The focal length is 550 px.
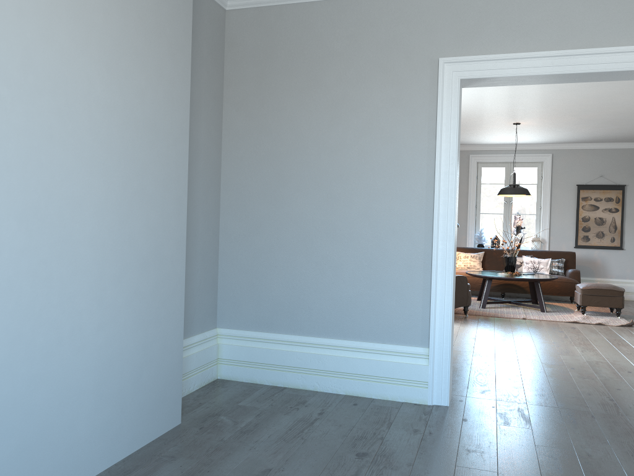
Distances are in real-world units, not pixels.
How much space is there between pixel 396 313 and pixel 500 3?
205 centimetres

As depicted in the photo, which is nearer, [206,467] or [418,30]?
[206,467]

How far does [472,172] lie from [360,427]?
8112mm

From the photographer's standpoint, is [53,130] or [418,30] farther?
[418,30]

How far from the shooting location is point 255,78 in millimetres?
3897

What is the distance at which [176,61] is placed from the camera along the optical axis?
9.45 ft

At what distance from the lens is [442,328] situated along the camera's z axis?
137 inches

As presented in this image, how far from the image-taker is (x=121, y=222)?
2493 millimetres

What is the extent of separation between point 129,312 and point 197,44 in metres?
1.92

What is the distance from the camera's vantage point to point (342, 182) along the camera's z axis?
3.70 meters

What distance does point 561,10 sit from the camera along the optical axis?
10.8ft

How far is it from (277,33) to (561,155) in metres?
7.68

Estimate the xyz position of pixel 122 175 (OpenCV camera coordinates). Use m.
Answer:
(-0.88, -0.27, 2.49)

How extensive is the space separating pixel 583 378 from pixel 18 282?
4.00m

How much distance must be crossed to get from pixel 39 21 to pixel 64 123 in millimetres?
371

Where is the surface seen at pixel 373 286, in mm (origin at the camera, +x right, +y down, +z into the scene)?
(376, 342, 3641)

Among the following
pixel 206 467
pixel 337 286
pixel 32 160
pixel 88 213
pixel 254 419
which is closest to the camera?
pixel 32 160

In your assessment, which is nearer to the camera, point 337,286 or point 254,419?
point 254,419

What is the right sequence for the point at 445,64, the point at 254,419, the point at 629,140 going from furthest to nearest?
the point at 629,140 → the point at 445,64 → the point at 254,419

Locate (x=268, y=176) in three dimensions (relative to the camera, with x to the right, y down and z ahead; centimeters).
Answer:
(-34, -41, 387)

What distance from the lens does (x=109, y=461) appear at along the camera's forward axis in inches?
97.4

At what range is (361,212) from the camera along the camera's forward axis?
367 centimetres

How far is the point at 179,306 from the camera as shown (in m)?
2.99
